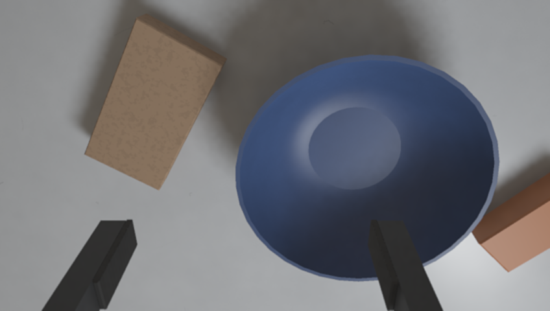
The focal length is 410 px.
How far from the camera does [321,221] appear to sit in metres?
0.324

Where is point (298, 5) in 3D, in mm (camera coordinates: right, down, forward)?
(15, -100, 270)

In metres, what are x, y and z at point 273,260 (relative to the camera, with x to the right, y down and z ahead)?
(-0.001, 0.096, 0.370)

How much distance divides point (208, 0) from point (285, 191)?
5.84 inches

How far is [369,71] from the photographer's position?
260 millimetres

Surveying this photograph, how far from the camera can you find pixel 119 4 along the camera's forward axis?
27.6cm

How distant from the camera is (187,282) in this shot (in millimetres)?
388

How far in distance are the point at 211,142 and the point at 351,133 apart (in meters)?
0.109

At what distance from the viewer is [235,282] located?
1.261ft

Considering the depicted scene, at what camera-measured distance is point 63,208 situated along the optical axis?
14.04 inches

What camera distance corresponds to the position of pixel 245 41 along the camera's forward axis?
0.283 meters

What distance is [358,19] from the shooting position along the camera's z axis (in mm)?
272

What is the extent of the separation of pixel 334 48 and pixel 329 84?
0.028m

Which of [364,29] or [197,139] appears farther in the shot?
[197,139]

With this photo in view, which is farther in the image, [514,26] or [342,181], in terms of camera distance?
[342,181]

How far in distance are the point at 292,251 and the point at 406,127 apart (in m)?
0.125

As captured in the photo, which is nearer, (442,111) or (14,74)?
(442,111)
